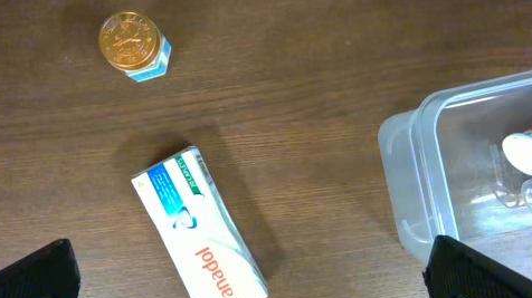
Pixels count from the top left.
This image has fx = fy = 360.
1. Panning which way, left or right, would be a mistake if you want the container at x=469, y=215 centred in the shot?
Left.
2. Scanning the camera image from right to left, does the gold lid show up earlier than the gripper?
No.
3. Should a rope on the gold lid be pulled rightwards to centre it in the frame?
Yes.
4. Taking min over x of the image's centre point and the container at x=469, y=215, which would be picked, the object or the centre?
The centre.
